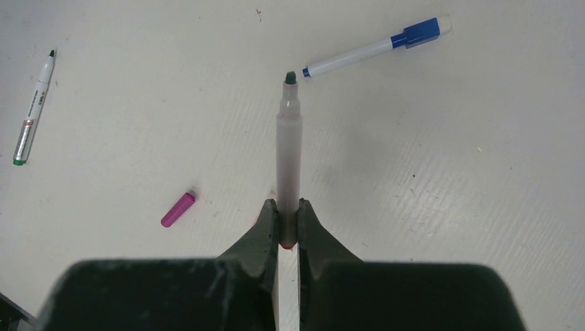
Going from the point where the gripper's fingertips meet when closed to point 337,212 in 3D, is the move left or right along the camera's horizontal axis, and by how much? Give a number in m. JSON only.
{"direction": "right", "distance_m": 0.040}

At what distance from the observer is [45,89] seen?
12.55 inches

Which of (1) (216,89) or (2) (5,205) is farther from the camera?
(2) (5,205)

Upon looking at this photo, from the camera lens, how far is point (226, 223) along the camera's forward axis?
28.2 centimetres

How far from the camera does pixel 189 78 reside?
27.8cm

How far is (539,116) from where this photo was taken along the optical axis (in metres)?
0.215

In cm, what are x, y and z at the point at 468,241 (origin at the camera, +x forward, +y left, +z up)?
(23.4, -13.9, -5.8)

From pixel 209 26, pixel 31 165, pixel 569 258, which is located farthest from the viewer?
pixel 31 165

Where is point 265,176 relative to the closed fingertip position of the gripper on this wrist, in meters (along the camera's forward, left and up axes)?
(0.120, 0.024, 0.011)

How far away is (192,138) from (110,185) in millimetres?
110

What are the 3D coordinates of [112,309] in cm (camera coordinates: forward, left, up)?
(3.1, 1.9, -1.5)

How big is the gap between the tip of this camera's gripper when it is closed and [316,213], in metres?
0.116

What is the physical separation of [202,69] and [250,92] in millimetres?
52

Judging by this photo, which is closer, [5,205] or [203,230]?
[203,230]

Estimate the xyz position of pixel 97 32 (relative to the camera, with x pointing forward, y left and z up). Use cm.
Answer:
(29.8, 19.7, 13.7)

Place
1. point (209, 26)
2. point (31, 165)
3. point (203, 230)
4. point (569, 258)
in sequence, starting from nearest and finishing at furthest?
point (569, 258) < point (209, 26) < point (203, 230) < point (31, 165)

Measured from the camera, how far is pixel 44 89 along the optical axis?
1.032ft

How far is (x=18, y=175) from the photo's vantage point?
13.40 inches

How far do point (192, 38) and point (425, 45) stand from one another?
202 mm

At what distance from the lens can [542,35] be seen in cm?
21.0

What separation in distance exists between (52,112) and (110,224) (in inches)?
5.45

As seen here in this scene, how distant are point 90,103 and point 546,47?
1.324 feet

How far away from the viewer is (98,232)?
0.320 m

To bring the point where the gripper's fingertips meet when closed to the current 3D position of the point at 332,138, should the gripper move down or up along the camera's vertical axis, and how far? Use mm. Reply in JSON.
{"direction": "up", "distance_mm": 42}

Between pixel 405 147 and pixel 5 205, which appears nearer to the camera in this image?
pixel 405 147

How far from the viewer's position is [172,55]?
28.0 cm

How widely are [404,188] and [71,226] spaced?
35.2 centimetres
